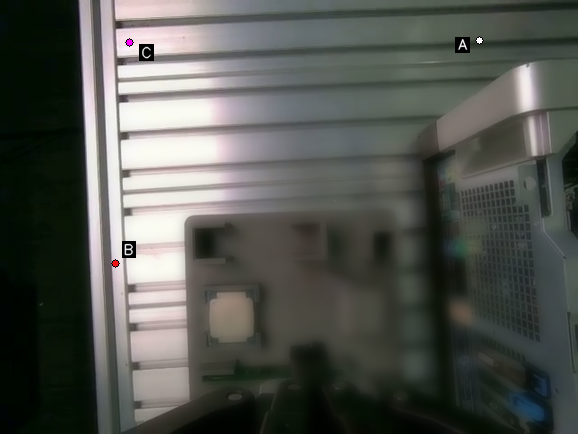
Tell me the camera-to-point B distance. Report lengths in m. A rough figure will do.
~0.37 m

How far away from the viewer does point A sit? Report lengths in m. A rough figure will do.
~0.39 m

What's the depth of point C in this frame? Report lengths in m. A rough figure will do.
~0.38 m

